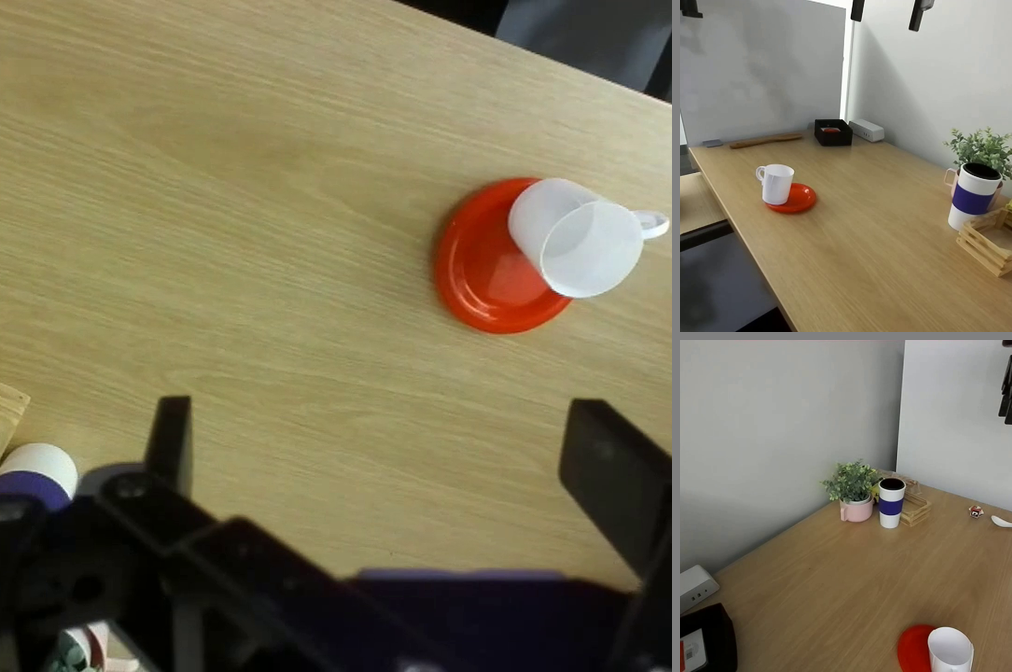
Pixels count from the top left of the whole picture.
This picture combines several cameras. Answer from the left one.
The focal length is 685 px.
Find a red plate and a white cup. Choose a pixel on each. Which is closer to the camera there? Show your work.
Red plate: at (488, 281), depth ≈ 59.6 cm
White cup: at (576, 237), depth ≈ 51.2 cm
Depths: 51.2 < 59.6
Closer to the camera: white cup
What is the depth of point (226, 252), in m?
0.58
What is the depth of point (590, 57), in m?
0.76
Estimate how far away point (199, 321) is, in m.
0.59
